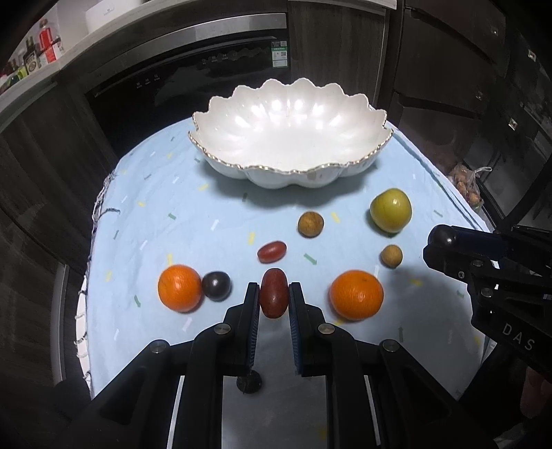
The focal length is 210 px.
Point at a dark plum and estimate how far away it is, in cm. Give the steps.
Location: (216, 285)
Edge pixels: (201, 286), (232, 286)
Size in pixels = 232 - 201 = 31 px
True size: about 2.7 cm
Distance = focal length * true size / size in pixels = 210 * 2.7 / 31 = 18.3 cm
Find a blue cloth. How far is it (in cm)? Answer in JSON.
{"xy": [165, 207], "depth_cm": 26.0}
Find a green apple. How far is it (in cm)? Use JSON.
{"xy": [390, 210], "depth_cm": 18.9}
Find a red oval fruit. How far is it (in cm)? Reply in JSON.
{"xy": [274, 293], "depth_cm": 11.1}
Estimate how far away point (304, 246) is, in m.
0.22
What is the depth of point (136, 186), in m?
0.29
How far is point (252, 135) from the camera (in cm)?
32.6
